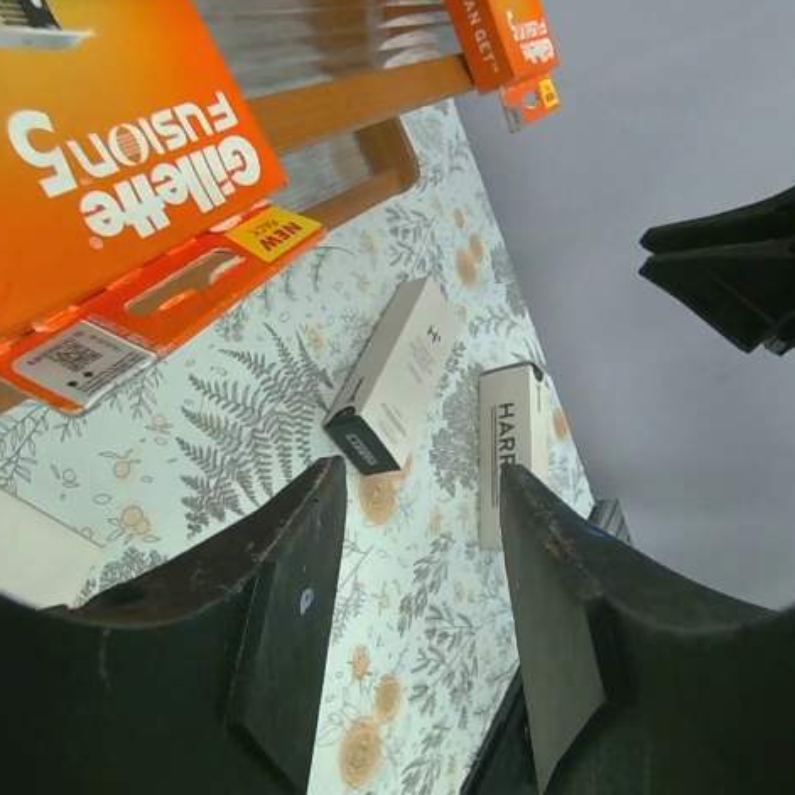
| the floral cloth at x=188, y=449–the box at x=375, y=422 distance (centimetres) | 12.8 |
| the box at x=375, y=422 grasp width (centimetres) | 6.4 |
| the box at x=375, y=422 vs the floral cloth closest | floral cloth |
